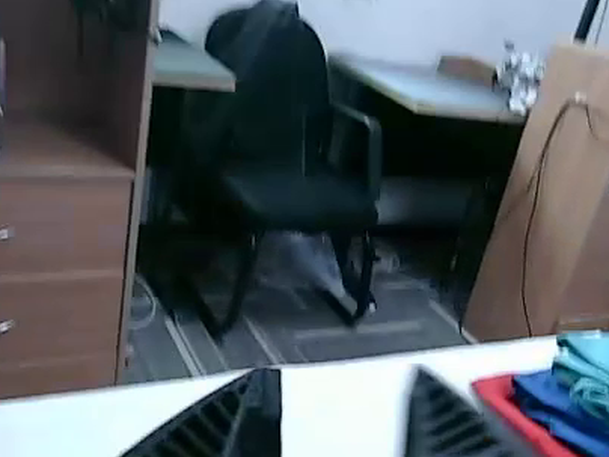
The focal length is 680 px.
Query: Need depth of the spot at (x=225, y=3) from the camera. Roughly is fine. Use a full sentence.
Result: The camera is separated from the spot at (x=225, y=3) by 207 cm.
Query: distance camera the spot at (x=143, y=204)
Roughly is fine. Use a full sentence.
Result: The spot at (x=143, y=204) sits 209 cm from the camera.
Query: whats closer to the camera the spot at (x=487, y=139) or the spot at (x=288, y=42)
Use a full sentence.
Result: Of the spot at (x=487, y=139) and the spot at (x=288, y=42), the camera is closer to the spot at (x=288, y=42).
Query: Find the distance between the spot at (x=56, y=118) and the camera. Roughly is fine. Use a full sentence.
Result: The spot at (x=56, y=118) lies at roughly 137 cm from the camera.
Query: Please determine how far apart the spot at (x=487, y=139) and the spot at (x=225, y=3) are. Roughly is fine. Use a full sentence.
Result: The real-world distance between the spot at (x=487, y=139) and the spot at (x=225, y=3) is approximately 112 cm.
